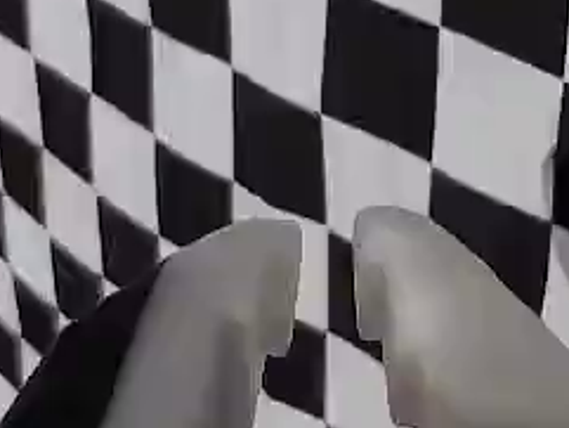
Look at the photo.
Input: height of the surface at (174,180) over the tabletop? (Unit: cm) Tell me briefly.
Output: It's 0.0 cm up.
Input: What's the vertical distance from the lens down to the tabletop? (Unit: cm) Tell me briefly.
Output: It's 11.4 cm up.
